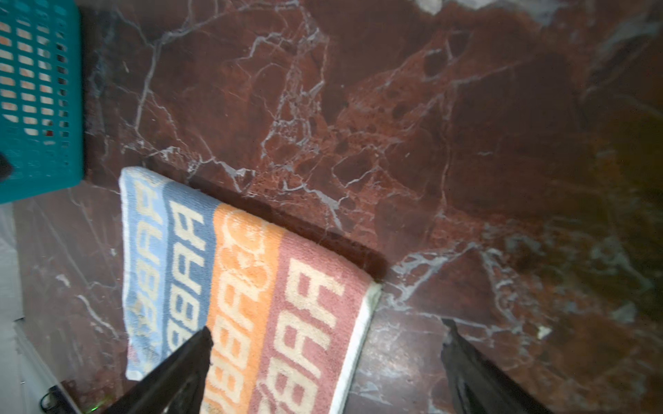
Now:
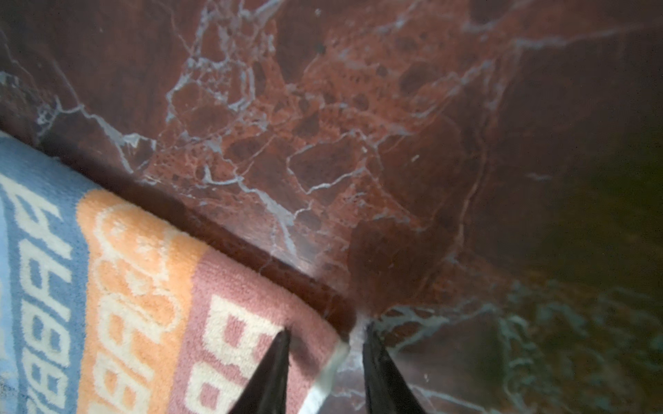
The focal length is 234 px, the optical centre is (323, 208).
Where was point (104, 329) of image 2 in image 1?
[222, 297]
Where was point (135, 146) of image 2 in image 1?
[242, 175]
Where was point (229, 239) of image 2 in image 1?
[299, 224]
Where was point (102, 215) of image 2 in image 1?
[227, 216]
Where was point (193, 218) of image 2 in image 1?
[276, 214]
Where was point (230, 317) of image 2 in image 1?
[301, 274]
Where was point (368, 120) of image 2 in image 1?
[377, 138]
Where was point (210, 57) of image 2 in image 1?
[285, 119]
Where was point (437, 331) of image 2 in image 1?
[441, 268]
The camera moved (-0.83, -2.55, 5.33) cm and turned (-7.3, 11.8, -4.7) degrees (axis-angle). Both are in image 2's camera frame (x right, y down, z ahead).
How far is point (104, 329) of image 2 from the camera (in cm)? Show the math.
Same point in image 1: (222, 297)
Lens distortion: small, but non-square pixels can throw off triangulation
Depth ≈ 12.8 cm
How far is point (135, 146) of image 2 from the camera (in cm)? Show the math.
Same point in image 1: (242, 175)
Lens distortion: small
Corrected for the turn = (242, 175) rotated by (7.3, -11.8, 4.7) degrees = (184, 129)
Disparity in x = 184 - 135 = 49 px
Pixels from centre = 184 - 323 = -139 px
Depth = (focal length × move right - pixels from centre × move ahead) / disparity = (234 × (-0.83) - (-139) × 5.33) / 49 = (-194.22 - (-740.87)) / 49 = 546.65 / 49 = 11.2 cm
